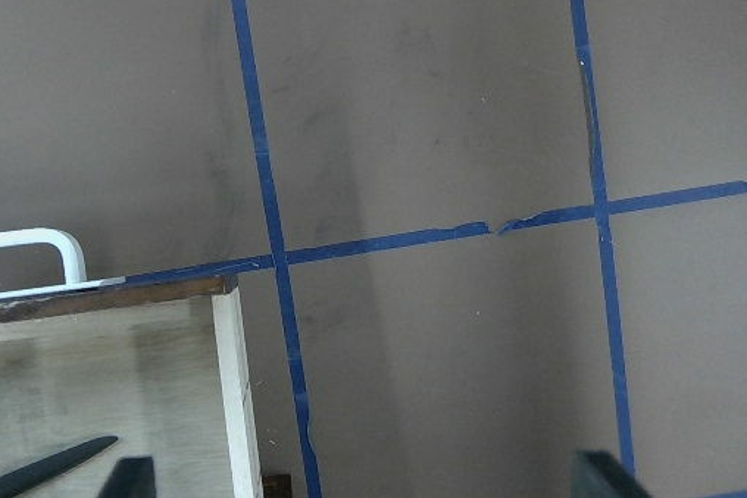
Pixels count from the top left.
### Move the jaws to point at the handle at 37,235: how far each way?
Slide 0.150 m left and 0.032 m up.

